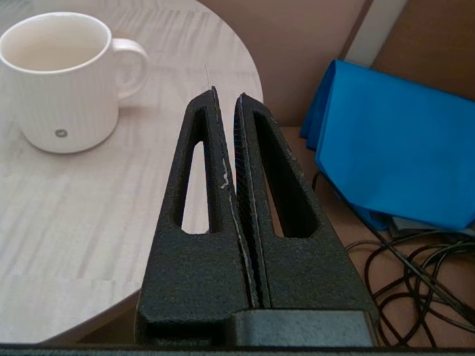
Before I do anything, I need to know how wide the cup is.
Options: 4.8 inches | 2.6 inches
4.8 inches

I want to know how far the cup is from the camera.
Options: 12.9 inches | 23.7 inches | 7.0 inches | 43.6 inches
12.9 inches

